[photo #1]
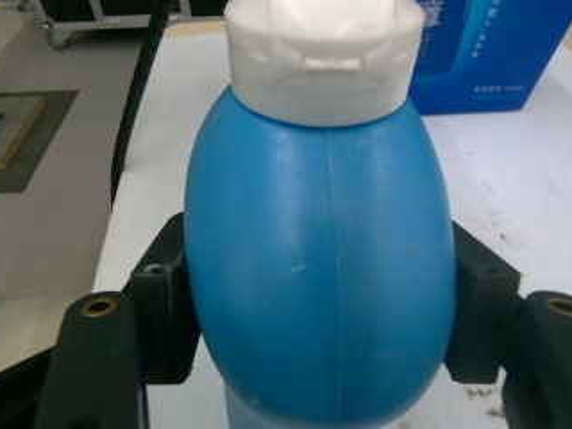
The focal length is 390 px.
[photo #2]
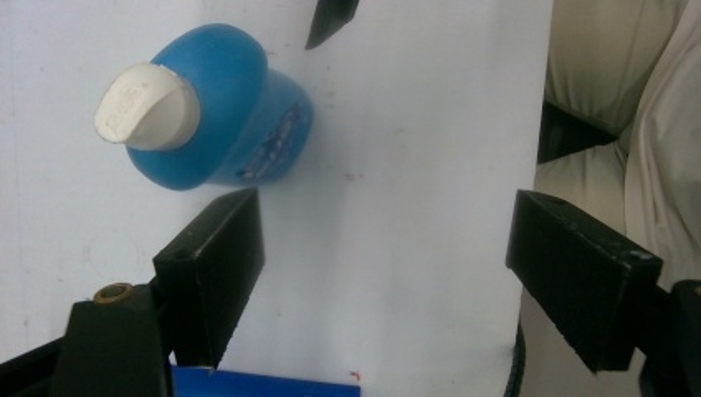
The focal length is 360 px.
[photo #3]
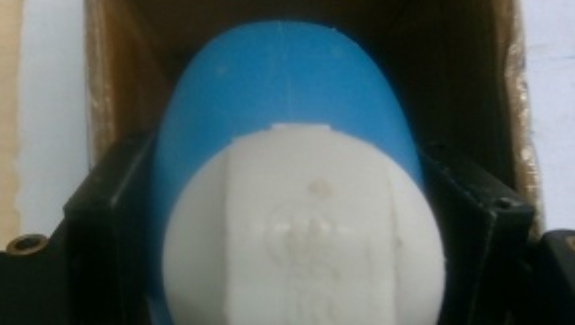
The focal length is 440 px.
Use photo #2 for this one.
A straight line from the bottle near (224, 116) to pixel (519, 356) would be thirteen inches long.
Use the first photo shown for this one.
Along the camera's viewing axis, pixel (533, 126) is fifteen inches out.
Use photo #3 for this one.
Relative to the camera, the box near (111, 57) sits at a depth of four inches.
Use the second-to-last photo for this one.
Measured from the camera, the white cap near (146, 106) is five inches away.
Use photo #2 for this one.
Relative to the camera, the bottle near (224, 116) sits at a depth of six inches.
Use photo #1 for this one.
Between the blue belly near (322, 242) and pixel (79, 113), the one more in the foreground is the blue belly near (322, 242).
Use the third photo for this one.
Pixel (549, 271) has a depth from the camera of three inches.
